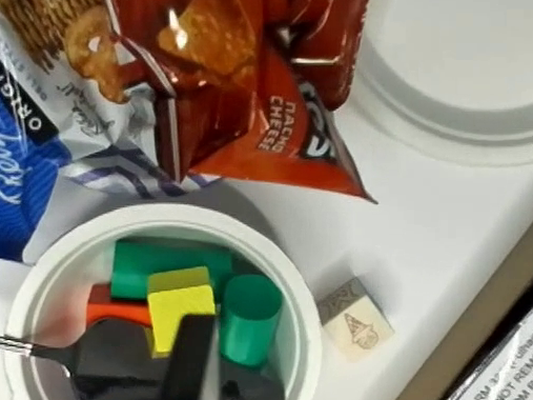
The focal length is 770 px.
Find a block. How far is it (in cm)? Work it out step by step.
Position in the image: (352, 320)
Opposite edges: (333, 292), (372, 350)
Size in the image = sqrt((372 - 333)^2 + (350 - 292)^2) = 70 px
Physical size: about 3.8 cm
Depth = focal length * physical size / size in the image = 770 * 3.8 / 70 = 41.8 cm
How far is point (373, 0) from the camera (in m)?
0.399
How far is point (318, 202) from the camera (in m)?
0.426
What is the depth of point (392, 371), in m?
0.462
